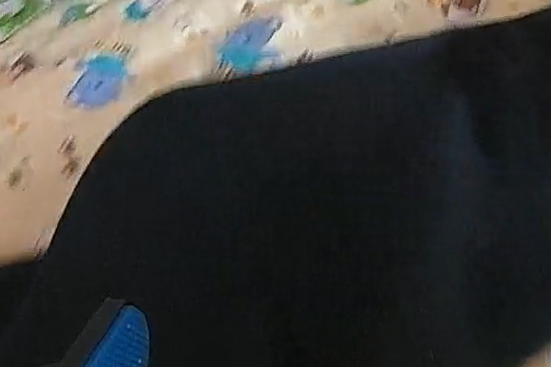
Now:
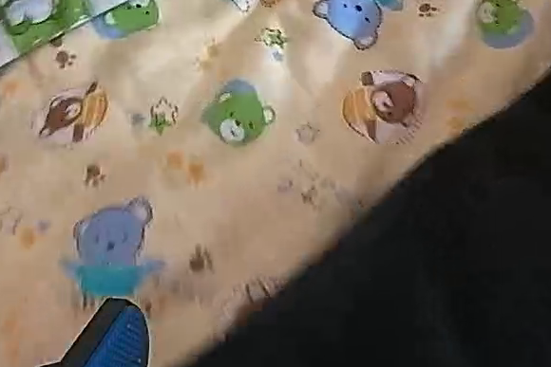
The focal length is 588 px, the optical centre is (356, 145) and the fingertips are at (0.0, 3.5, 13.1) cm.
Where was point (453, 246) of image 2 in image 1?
[482, 73]
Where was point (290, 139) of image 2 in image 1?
[388, 7]
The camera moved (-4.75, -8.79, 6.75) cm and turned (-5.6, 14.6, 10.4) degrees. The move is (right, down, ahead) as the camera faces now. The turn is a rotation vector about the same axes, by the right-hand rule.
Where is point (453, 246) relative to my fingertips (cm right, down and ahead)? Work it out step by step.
In image 1: (482, 73)
Lens distortion: small
Without the rotation = (482, 73) rotated by (5.6, -14.6, -10.4) degrees = (312, 8)
Parallax in y = 8 - 246 = -238 px
Pixels from centre = 8 - 145 = -137 px
Depth = (focal length * move down - pixels from centre * move ahead) / parallax = (588 * (-8.79) - (-137) * 6.75) / (-238) = (-5168.52 - (-924.75)) / (-238) = -4243.77 / (-238) = 17.8 cm
Right of the camera = (x - centre x) * depth / focal length = (453 - 356) * 17.8 / 588 = 2.9 cm
Down from the camera = (y - centre y) * depth / focal length = (246 - 145) * 17.8 / 588 = 3.1 cm
From the fingertips = (right, down, depth) - fingertips = (2.9, 3.1, 17.8) - (0.0, 3.5, 13.1) = (2.9, -0.4, 4.7) cm
Between the fingers? no
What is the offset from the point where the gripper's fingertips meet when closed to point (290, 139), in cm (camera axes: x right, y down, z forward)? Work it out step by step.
In image 1: (388, 7)
Lens distortion: small
Without the rotation = (388, 7) rotated by (5.6, -14.6, -10.4) degrees = (203, -49)
Parallax in y = -49 - 139 = -188 px
Pixels from centre = -49 - 145 = -194 px
Depth = (focal length * move down - pixels from centre * move ahead) / parallax = (588 * (-8.79) - (-194) * 6.75) / (-188) = (-5168.52 - (-1309.5)) / (-188) = -3859.02 / (-188) = 20.5 cm
Right of the camera = (x - centre x) * depth / focal length = (290 - 356) * 20.5 / 588 = -2.3 cm
Down from the camera = (y - centre y) * depth / focal length = (139 - 145) * 20.5 / 588 = -0.2 cm
From the fingertips = (right, down, depth) - fingertips = (-2.3, -0.2, 20.5) - (0.0, 3.5, 13.1) = (-2.3, -3.7, 7.4) cm
Between the fingers? no
